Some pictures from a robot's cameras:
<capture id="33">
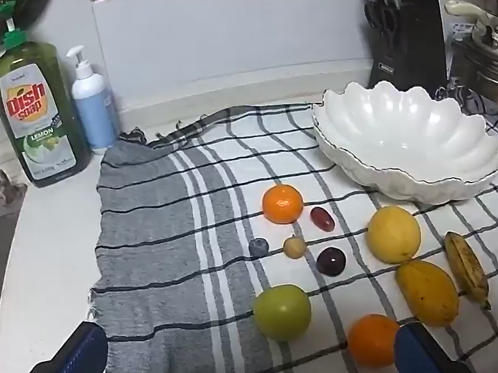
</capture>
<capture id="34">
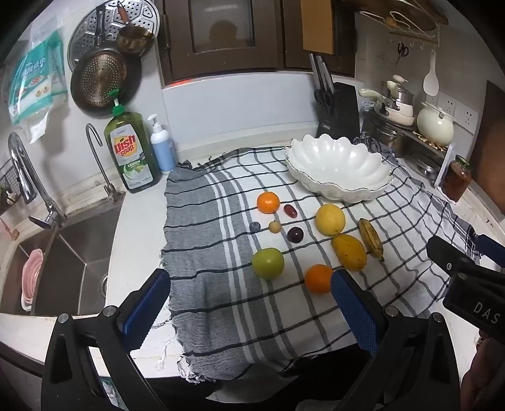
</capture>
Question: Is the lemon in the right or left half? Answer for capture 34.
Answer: right

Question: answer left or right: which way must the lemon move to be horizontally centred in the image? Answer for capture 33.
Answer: left

